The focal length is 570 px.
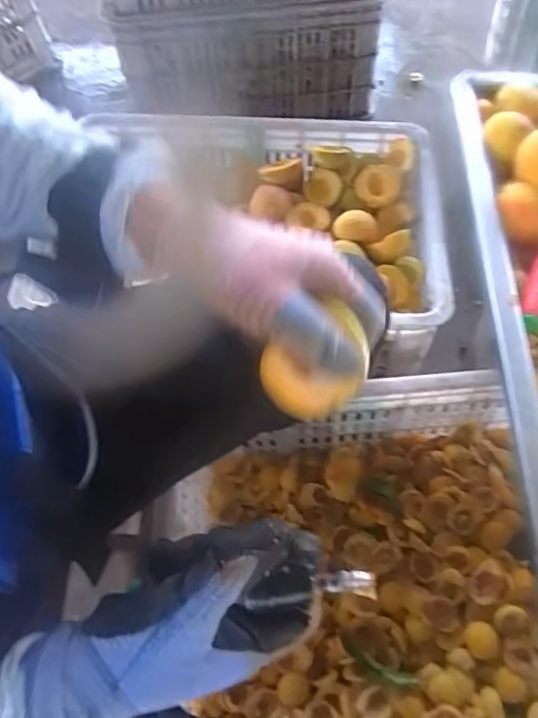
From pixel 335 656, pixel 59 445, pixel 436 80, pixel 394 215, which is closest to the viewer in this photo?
pixel 59 445

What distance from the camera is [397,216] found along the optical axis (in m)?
0.80

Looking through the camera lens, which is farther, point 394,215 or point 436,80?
point 436,80

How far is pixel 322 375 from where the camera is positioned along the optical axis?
311mm

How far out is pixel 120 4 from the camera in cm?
98.6

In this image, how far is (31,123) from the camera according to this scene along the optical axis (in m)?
0.34

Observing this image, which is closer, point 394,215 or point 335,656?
point 335,656

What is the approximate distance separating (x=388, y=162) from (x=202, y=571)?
2.276 feet

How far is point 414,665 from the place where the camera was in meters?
0.62

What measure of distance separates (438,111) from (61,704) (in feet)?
4.25

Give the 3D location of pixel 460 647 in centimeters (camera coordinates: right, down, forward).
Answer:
(20.4, 29.7, 60.6)

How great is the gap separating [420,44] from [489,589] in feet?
4.45

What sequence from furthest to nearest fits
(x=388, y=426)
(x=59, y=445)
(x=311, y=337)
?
(x=388, y=426) → (x=59, y=445) → (x=311, y=337)

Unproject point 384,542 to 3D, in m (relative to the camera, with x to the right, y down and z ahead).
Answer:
(0.141, 0.212, 0.683)

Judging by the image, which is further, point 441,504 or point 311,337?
point 441,504

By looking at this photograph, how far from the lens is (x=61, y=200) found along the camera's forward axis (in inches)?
13.58

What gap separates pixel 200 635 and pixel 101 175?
0.25m

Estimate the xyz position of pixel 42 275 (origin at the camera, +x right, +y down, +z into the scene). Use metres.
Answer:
(-0.143, -0.056, 0.381)

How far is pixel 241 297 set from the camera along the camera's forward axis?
0.30m

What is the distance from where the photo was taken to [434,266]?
0.71 meters

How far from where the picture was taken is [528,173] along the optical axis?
528 mm

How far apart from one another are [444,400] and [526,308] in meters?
0.21

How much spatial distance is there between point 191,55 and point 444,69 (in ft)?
2.05
